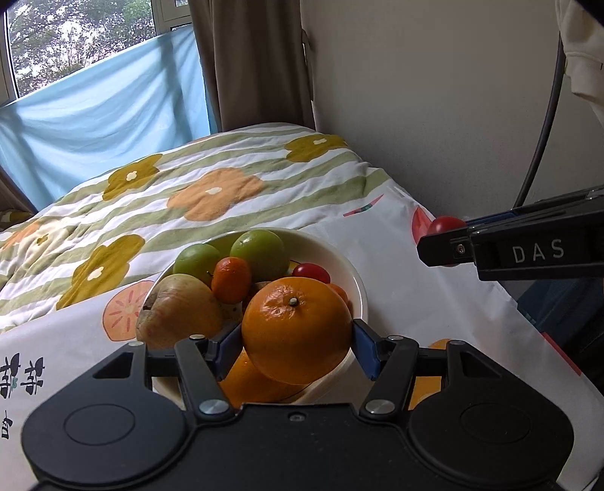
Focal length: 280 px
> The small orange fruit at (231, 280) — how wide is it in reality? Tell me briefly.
About 1.2 inches.
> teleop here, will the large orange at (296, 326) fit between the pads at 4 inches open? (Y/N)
Y
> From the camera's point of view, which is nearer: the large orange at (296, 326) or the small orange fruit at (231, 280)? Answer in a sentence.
Pretty sure it's the large orange.
